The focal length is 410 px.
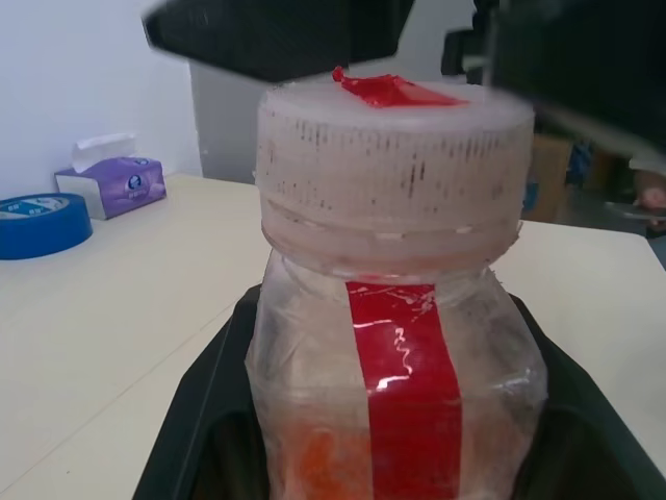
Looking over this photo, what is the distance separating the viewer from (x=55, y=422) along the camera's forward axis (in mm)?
257

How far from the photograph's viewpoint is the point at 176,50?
75 millimetres

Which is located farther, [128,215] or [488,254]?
[128,215]

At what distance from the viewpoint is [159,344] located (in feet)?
1.076

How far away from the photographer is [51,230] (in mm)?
479

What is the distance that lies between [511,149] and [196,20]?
2.35 inches

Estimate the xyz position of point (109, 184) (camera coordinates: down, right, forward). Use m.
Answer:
(-0.095, -0.314, 0.574)

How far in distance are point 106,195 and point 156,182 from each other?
8.7 cm

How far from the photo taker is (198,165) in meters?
0.853

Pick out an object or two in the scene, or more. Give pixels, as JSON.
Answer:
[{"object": "bottle", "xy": [395, 333]}]

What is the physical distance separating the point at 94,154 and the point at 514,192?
0.661m

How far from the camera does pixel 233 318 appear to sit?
0.073 meters

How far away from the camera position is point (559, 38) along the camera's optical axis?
0.066 meters

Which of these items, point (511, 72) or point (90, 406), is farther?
point (90, 406)

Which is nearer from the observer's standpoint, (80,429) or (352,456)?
(352,456)

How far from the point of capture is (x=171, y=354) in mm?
317

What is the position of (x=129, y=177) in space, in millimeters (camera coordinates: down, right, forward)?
(-110, -298, 600)
